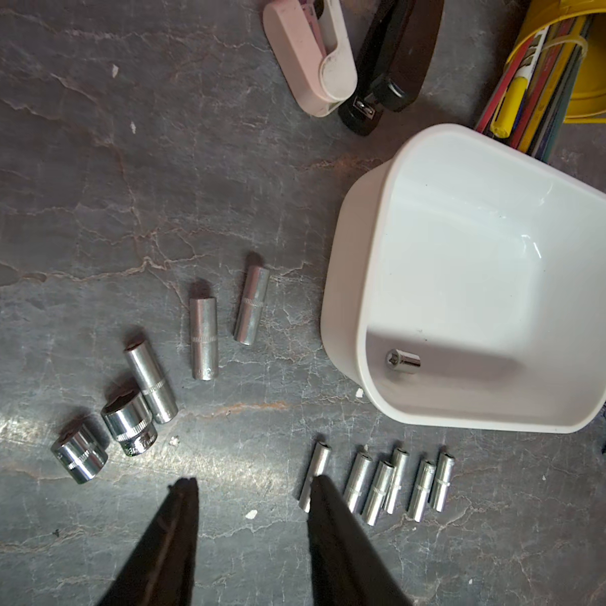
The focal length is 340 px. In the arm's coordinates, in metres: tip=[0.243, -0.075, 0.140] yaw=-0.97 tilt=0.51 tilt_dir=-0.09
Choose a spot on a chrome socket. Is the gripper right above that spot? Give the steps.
Chrome socket: pixel (160, 398)
Where the gripper would land: (183, 367)
Gap right in the image ≈ -0.016 m
Gap up in the image ≈ -0.013 m
Image right, in the arm's axes = (cos(yaw), sin(yaw)) = (cos(-0.97), sin(-0.97)) = (0.565, -0.825)
Image up, in the arm's axes = (-sin(yaw), cos(yaw)) = (0.825, 0.565)
Move = gap right × image right + gap up × image up = -0.016 × (0.565, -0.825) + (-0.013) × (0.825, 0.565) = (-0.020, 0.006) m
New position = tip + move = (0.243, -0.075) + (-0.020, 0.006) = (0.223, -0.069) m
Length of the move = √((-0.020)² + 0.006²) = 0.021 m
Lined up (within 0.02 m)? 0.021 ≥ 0.02, so no
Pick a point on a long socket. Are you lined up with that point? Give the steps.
Long socket: pixel (321, 451)
Where the gripper would land: (183, 367)
Gap right in the image ≈ 0.099 m
Gap up in the image ≈ -0.066 m
Image right, in the arm's axes = (cos(yaw), sin(yaw)) = (cos(-0.97), sin(-0.97)) = (0.565, -0.825)
Image up, in the arm's axes = (-sin(yaw), cos(yaw)) = (0.825, 0.565)
Move = gap right × image right + gap up × image up = 0.099 × (0.565, -0.825) + (-0.066) × (0.825, 0.565) = (0.001, -0.119) m
New position = tip + move = (0.243, -0.075) + (0.001, -0.119) = (0.244, -0.194) m
Length of the move = √(0.001² + (-0.119)²) = 0.119 m
Lined up (within 0.02 m)? 0.119 ≥ 0.02, so no
